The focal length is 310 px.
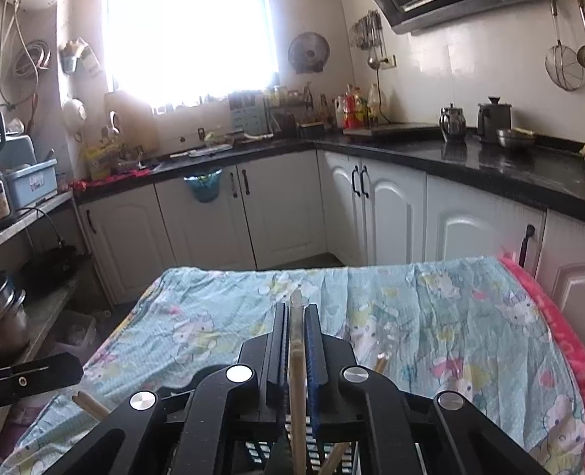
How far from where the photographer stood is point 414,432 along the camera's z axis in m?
0.064

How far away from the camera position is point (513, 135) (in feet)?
2.338

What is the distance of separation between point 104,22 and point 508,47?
226.9cm

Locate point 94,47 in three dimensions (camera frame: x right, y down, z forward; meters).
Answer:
(-1.288, -1.234, 1.410)

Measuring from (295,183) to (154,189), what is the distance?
702 mm

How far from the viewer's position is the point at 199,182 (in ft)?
4.309

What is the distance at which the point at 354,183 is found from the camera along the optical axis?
3.918 ft

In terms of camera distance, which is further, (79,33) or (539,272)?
(79,33)

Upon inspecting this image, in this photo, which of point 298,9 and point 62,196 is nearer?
point 62,196

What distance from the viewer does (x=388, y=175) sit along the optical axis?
98.5 cm

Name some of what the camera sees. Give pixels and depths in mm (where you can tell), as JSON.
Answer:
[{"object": "cloth-covered table", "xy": [449, 325], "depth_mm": 400}, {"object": "wooden chopstick", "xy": [297, 390]}]

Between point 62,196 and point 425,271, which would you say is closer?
point 425,271

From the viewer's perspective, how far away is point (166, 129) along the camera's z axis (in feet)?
5.829

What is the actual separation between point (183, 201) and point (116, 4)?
1.591 metres

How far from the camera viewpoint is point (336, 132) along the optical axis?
1610 millimetres

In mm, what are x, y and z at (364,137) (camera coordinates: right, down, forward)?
(276, -388, 1130)

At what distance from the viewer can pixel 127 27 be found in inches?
58.79

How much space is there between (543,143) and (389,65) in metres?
1.077
